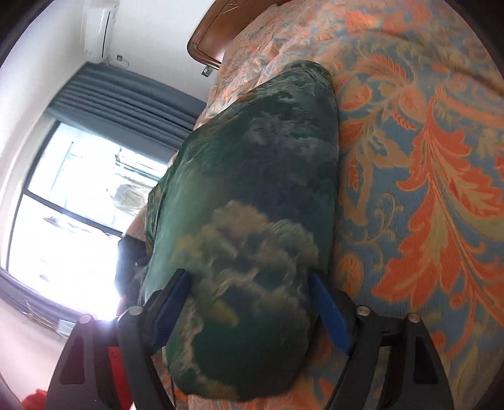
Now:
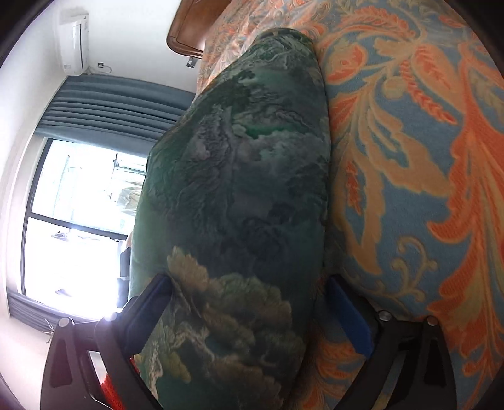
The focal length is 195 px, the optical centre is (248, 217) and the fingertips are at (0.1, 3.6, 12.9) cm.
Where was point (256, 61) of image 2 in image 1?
[291, 86]
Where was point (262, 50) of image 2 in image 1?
[294, 77]
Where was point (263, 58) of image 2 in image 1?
[296, 84]
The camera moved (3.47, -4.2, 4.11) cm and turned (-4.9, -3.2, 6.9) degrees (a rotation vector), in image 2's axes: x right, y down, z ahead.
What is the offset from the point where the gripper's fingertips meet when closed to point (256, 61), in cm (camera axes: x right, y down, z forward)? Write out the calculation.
In image 1: (291, 86)
Lens distortion: too large to triangulate
Estimated depth ≈ 11.1 cm
Right of the camera ≈ 0.6 cm
Down from the camera ≈ -11.7 cm
From the fingertips = (right, down, depth) - fingertips = (0.6, -11.7, 11.1) - (0.1, 3.6, 12.9) = (0.5, -15.3, -1.8) cm
Between the fingers? no
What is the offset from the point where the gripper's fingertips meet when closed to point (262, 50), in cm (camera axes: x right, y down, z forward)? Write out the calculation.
In image 1: (294, 77)
Lens distortion: too large to triangulate
Estimated depth ≈ 11.7 cm
Right of the camera ≈ 1.2 cm
Down from the camera ≈ -13.9 cm
From the fingertips = (right, down, depth) - fingertips = (1.2, -13.9, 11.7) - (0.1, 3.6, 12.9) = (1.1, -17.5, -1.2) cm
Between the fingers? no
